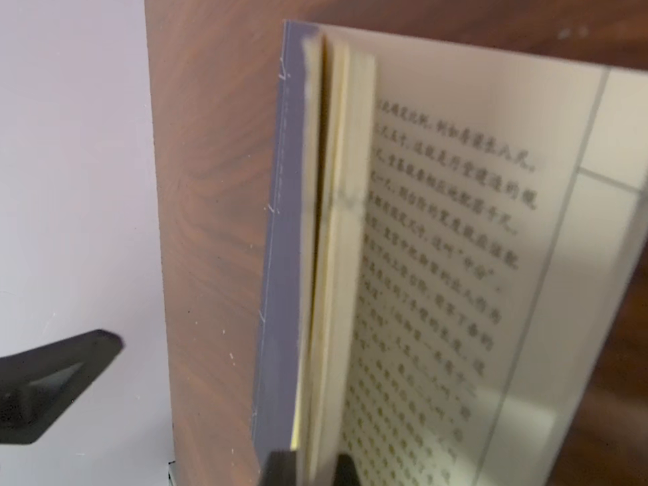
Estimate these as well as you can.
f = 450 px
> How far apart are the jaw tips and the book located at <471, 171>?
approx. 68 millimetres
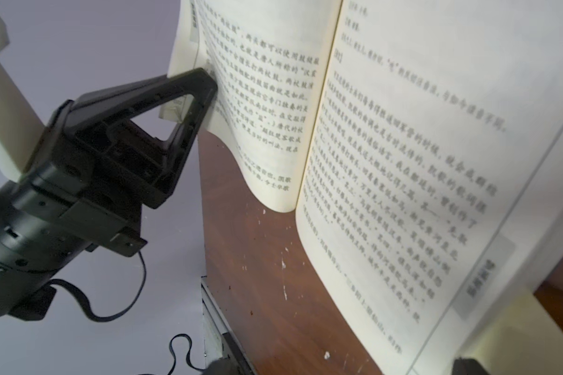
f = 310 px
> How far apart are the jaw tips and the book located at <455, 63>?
approx. 93 millimetres
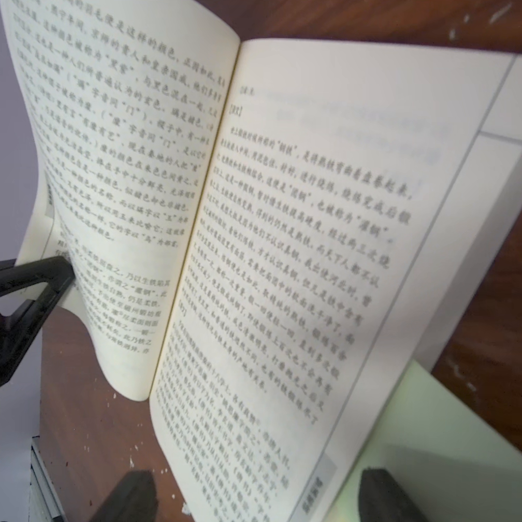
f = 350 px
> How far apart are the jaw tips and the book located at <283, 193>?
approx. 91 millimetres
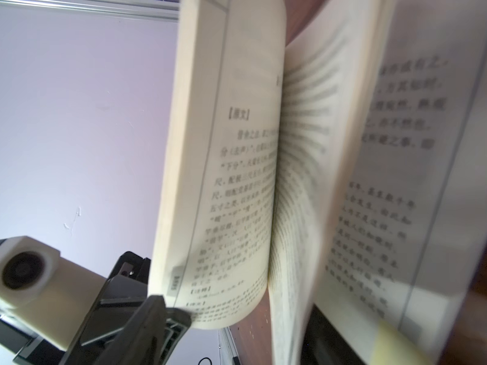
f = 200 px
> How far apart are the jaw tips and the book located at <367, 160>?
approx. 90 millimetres
